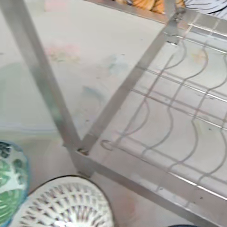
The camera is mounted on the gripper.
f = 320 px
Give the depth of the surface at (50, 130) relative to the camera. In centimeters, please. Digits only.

49.7

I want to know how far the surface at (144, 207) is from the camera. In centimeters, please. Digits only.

40.2

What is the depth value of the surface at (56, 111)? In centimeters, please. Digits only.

34.1

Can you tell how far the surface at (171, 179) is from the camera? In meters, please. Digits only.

0.411

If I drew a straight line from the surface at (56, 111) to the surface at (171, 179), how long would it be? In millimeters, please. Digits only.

171

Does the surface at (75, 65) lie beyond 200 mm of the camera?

Yes

